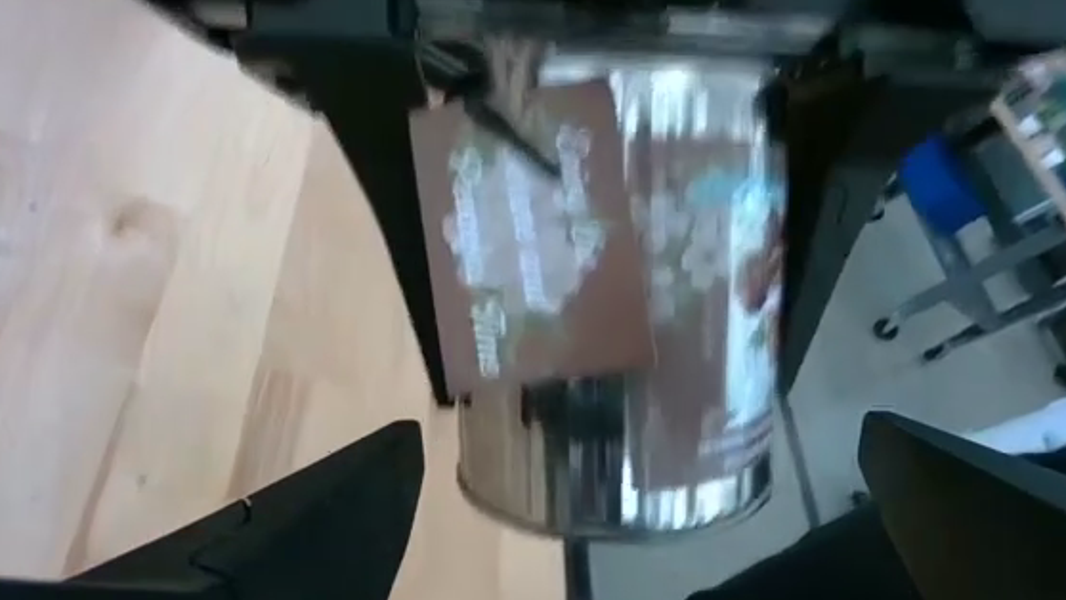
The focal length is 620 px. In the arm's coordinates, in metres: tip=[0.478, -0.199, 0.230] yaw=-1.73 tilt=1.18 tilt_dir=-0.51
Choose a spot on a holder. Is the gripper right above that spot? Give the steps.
Holder: at (625, 312)
Spot straight below the gripper: (596, 460)
Gap right in the image ≈ -0.010 m, after correcting for the viewing angle (in raw pixels, the point is right of the landing spot)
Gap up in the image ≈ 0.018 m
Image right, in the arm's axes = (cos(yaw), sin(yaw)) = (cos(-1.73), sin(-1.73)) = (-0.159, -0.987)
Image up, in the arm's axes = (-sin(yaw), cos(yaw)) = (0.987, -0.159)
Move = gap right × image right + gap up × image up = -0.010 × (-0.159, -0.987) + 0.018 × (0.987, -0.159) = (0.019, 0.007) m
New position = tip + move = (0.478, -0.199) + (0.019, 0.007) = (0.497, -0.192) m
Distance to move = √(0.019² + 0.007²) = 0.02025 m
Lined up (within 0.02 m)? 0.02025 ≥ 0.02, so no
